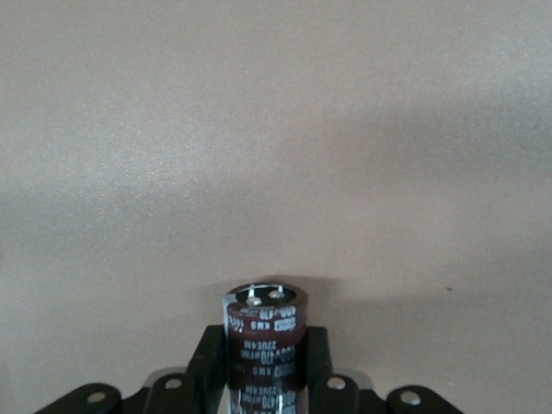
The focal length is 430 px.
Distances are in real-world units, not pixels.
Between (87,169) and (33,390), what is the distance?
0.110 meters

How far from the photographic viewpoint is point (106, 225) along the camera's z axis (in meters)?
0.184

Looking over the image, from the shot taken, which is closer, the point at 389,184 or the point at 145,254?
the point at 389,184

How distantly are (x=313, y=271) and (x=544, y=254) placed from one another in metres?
0.089

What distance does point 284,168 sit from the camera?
168mm

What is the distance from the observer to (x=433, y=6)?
0.151m

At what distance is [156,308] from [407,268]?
108mm

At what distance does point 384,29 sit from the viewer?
6.11 inches

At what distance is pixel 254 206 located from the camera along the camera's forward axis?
0.173m

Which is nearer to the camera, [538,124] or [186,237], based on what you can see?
[538,124]

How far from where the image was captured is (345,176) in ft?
0.541

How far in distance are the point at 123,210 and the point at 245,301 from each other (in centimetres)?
7.2

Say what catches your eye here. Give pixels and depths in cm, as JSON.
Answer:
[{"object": "dark brown upright capacitor", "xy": [263, 325], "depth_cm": 13.7}]

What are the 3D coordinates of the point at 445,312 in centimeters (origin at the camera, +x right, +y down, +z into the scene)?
(6.7, 4.2, 16.6)

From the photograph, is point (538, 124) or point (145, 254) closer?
point (538, 124)

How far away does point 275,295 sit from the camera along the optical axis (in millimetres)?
151

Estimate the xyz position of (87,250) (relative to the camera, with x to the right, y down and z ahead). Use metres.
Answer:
(-0.082, 0.019, 0.188)

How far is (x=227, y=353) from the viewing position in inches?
5.88
